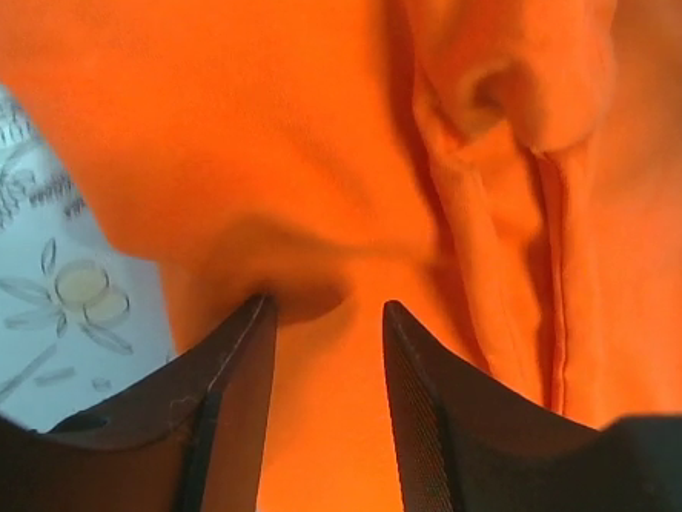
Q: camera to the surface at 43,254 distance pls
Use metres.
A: In this image, the depth of the surface at 43,254 is roughly 0.120 m.
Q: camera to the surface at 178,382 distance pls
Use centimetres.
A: The distance from the camera to the surface at 178,382 is 9.1 cm.
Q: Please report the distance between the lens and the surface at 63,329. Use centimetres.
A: The depth of the surface at 63,329 is 12.8 cm.
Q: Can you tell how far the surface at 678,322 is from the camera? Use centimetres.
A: The distance between the lens and the surface at 678,322 is 25.2 cm.
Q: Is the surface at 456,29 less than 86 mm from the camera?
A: No.
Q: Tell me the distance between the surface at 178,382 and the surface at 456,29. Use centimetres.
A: A straight line from the surface at 178,382 to the surface at 456,29 would be 9.5 cm long.
